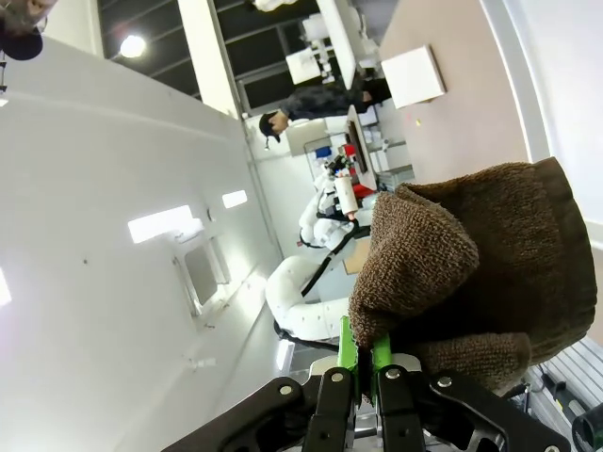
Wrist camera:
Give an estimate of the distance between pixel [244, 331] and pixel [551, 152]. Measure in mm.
Around 3896 mm.
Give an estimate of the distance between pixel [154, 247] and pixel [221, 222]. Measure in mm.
Around 1610 mm.
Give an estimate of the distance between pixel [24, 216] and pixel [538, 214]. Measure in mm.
Around 2003 mm.
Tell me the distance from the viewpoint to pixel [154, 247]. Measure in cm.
263.5 cm.
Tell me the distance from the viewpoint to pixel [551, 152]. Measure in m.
The depth is 0.317 m.
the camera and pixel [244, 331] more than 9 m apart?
no
